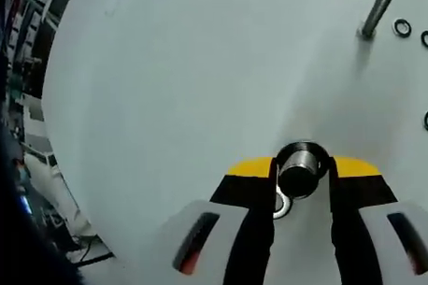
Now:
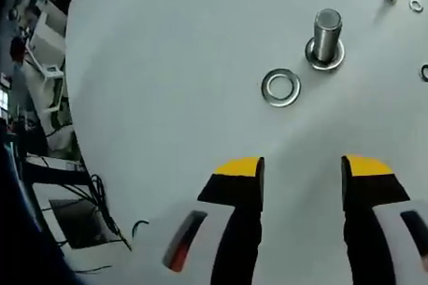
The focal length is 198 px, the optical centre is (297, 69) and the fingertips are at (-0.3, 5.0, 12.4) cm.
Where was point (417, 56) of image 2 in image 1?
[419, 99]
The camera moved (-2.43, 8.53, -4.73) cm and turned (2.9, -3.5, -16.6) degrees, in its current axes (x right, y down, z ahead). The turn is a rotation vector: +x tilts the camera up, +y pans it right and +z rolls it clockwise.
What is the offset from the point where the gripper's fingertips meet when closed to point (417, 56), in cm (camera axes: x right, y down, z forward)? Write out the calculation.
In image 1: (419, 99)
Lens distortion: too large to triangulate
Depth ≈ 18.7 cm
Right of the camera ≈ 13.0 cm
Down from the camera ≈ -1.4 cm
From the fingertips = (right, down, depth) − fingertips = (13.0, -1.4, 18.7) − (-0.3, 5.0, 12.4) = (13.3, -6.4, 6.3) cm
Between the fingers? no
